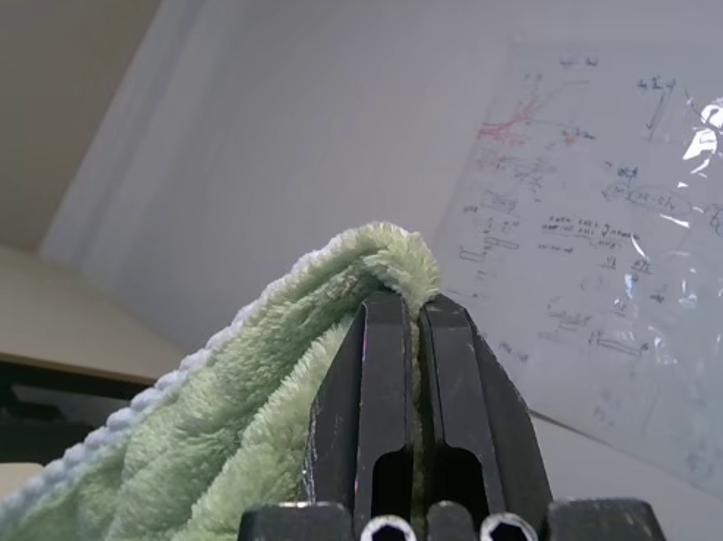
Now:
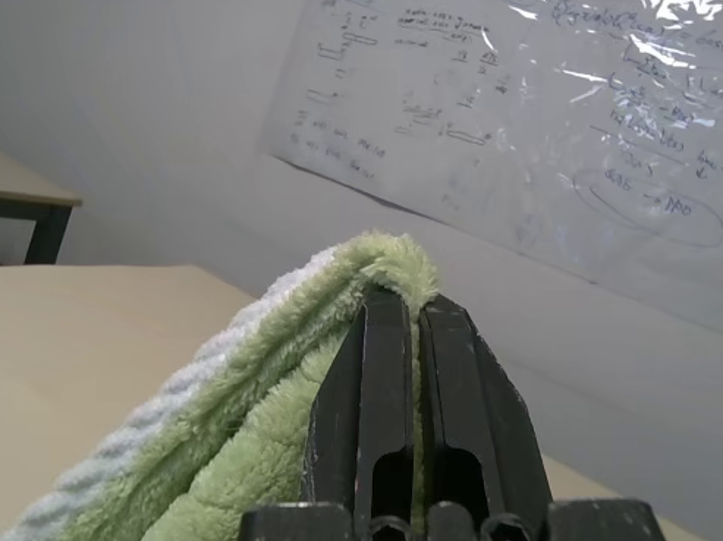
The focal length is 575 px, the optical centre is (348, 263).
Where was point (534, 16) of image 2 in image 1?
[689, 225]
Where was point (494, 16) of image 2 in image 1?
[644, 224]
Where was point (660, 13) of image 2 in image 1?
out of view
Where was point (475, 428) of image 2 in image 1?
on the gripper
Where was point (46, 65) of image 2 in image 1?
[203, 254]
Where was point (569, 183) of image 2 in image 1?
out of view
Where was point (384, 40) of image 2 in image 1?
[527, 244]
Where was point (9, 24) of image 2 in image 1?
[178, 218]
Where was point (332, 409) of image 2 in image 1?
on the gripper
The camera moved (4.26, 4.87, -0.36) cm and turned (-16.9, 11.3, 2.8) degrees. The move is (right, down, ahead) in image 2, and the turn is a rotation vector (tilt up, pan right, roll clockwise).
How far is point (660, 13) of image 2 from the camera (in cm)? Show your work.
Match in image 1: out of view, so can't triangulate
Depth by eye ≈ 81.1 cm
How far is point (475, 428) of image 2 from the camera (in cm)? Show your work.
Match in image 1: it moves with the camera, so can't triangulate
Depth by eye ≈ 8.5 cm
